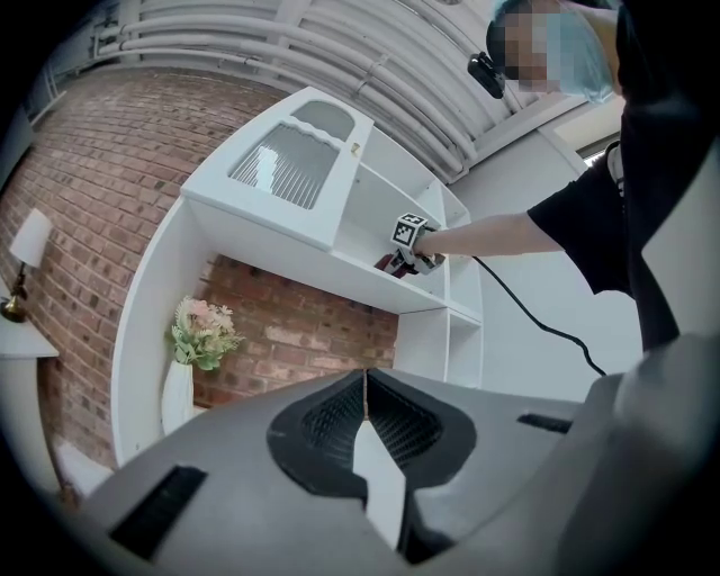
Is it the spot at (x=453, y=156) or the spot at (x=259, y=154) that's closer to the camera? the spot at (x=259, y=154)
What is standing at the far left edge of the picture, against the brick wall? A table lamp
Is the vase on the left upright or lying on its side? Upright
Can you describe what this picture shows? A person in a dark top and face mask reaches into a white cabinet with a hand-held device carrying a black-and-white marker, in a room with a brick wall, a lamp and a vase of flowers.
The point near (x=384, y=262) vs the spot at (x=330, y=207), which is nearer the lens? the spot at (x=330, y=207)
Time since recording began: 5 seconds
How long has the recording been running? The recording has been running for 5 seconds.
